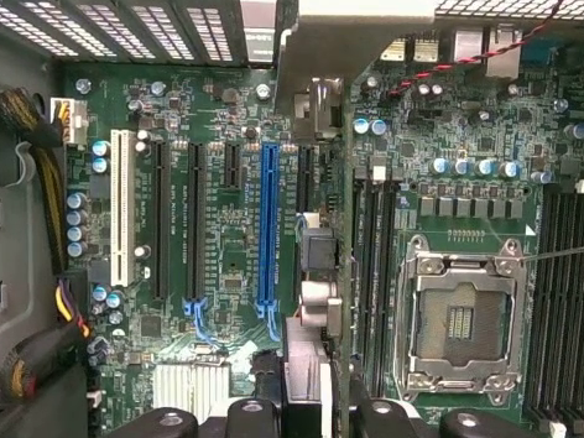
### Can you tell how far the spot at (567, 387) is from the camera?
about 12 inches

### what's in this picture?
a top-down view into an open computer case, showing a green motherboard with expansion slots, a cpu socket and some cables, with dark gripper parts along the bottom edge.

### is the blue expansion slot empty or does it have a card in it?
it's empty

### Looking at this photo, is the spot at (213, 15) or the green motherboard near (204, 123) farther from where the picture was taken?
the green motherboard near (204, 123)

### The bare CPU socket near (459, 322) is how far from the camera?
about 11 inches

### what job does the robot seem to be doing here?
working on the inside of a computer

